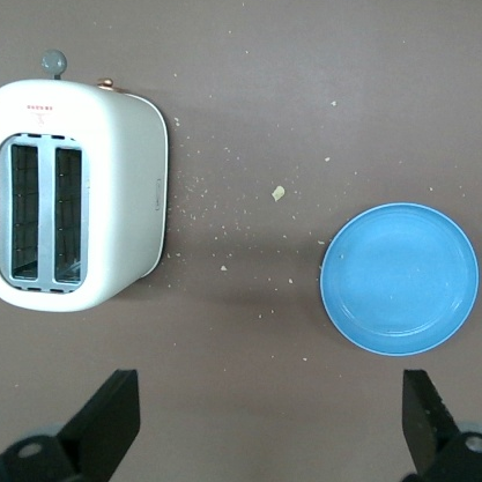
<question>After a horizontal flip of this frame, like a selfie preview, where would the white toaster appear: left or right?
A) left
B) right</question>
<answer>B</answer>
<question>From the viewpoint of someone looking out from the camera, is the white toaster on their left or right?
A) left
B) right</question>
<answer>A</answer>
